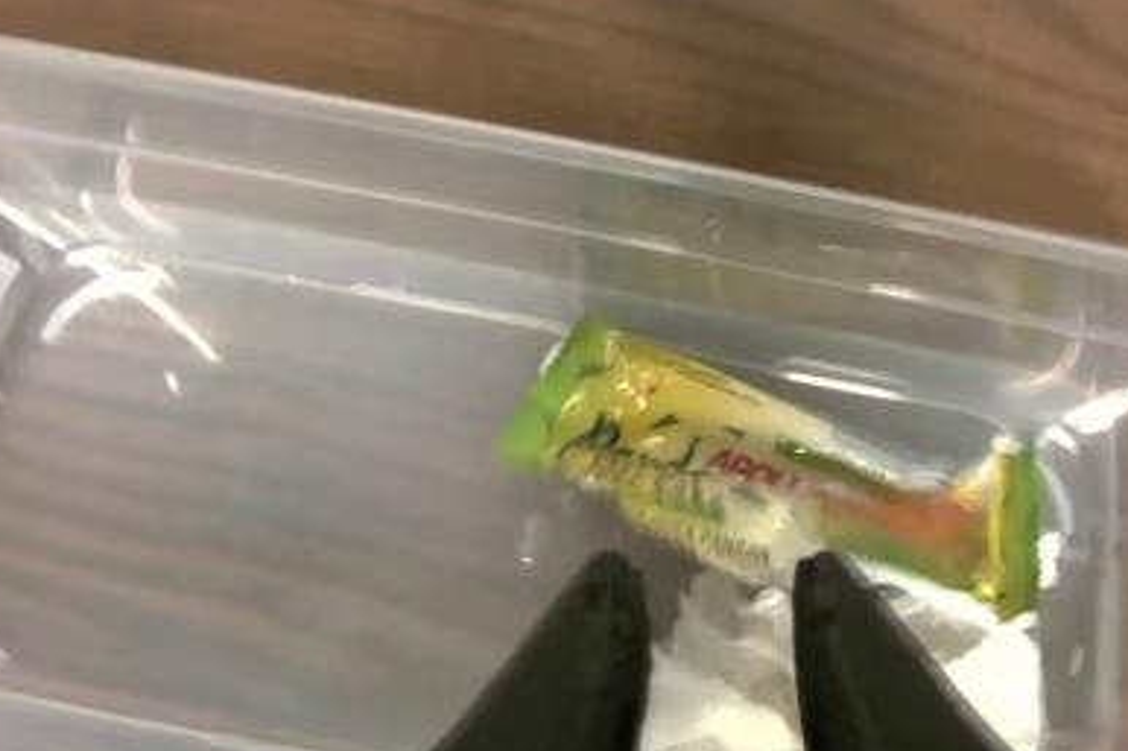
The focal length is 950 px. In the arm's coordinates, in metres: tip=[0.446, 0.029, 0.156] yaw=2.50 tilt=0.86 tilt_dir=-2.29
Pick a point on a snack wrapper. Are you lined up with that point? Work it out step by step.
Snack wrapper: at (737, 477)
Where the gripper would land if it went straight down: (651, 634)
Offset right in the image ≈ 0.020 m
Offset up in the image ≈ 0.037 m
Image right, in the arm's axes = (cos(yaw), sin(yaw)) = (cos(2.50), sin(2.50)) = (-0.801, 0.598)
Image up, in the arm's axes = (-sin(yaw), cos(yaw)) = (-0.598, -0.801)
Move = offset right × image right + offset up × image up = 0.020 × (-0.801, 0.598) + 0.037 × (-0.598, -0.801) = (-0.038, -0.018) m
Target = tip + move = (0.446, 0.029) + (-0.038, -0.018) = (0.408, 0.011) m
Distance to move = √((-0.038)² + (-0.018)²) = 0.042 m
Lined up (within 0.02 m)? 0.042 ≥ 0.02, so no
